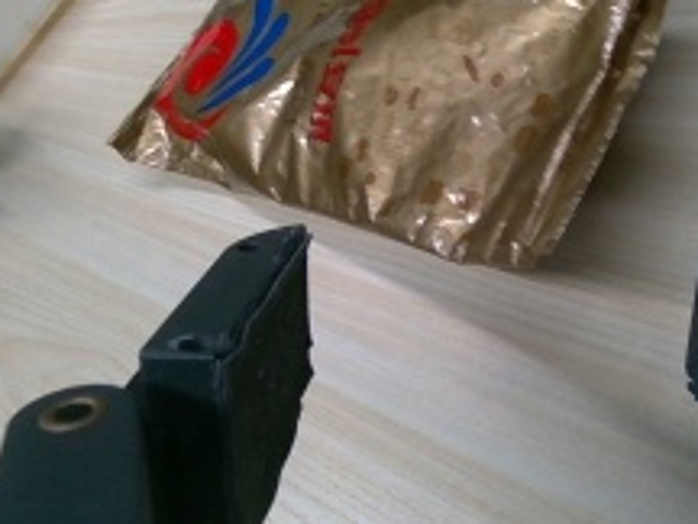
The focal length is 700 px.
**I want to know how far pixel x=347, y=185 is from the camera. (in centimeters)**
Roughly 17.1 centimeters

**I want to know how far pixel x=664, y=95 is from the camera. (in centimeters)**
Roughly 15.6 centimeters

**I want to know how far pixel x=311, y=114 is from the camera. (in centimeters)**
Roughly 18.2 centimeters

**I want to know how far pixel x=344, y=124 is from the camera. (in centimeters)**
Roughly 17.3 centimeters

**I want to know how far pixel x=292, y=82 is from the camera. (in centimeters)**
Roughly 19.0 centimeters

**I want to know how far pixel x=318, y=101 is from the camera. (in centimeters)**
Roughly 18.1 centimeters

